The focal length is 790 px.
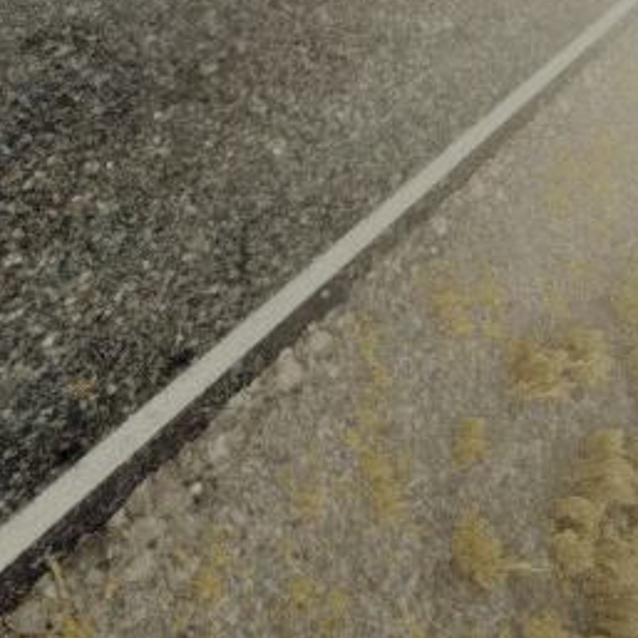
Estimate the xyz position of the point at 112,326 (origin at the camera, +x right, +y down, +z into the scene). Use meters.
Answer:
(-1.22, 0.02, 4.76)

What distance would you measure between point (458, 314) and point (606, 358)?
5.67ft

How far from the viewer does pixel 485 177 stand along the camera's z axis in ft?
24.5

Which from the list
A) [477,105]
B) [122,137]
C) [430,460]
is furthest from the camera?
[477,105]

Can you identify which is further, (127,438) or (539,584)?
(539,584)

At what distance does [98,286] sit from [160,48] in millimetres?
1862

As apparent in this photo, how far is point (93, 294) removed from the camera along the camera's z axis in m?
4.73

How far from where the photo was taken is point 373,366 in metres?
6.06

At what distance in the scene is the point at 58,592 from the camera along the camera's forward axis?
4.38m

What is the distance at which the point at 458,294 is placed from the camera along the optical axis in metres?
6.47

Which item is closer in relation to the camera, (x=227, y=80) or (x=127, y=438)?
(x=127, y=438)

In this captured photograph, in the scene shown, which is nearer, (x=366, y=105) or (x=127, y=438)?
(x=127, y=438)

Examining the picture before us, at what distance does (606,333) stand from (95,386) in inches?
206

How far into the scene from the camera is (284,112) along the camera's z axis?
5.99 metres

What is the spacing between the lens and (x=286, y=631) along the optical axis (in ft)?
16.6

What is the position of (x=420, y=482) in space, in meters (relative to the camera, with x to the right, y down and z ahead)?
(0.75, 1.16, 5.99)

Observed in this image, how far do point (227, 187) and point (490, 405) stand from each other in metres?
2.85

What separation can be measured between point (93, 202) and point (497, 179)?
4196 millimetres

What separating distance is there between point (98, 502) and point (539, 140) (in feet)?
19.3

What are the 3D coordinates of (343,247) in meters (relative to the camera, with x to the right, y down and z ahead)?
(0.19, -0.58, 6.02)

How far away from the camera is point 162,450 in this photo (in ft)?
15.9

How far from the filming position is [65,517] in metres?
4.39

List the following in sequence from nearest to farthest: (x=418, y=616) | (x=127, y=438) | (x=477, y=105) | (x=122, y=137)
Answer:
1. (x=127, y=438)
2. (x=122, y=137)
3. (x=418, y=616)
4. (x=477, y=105)
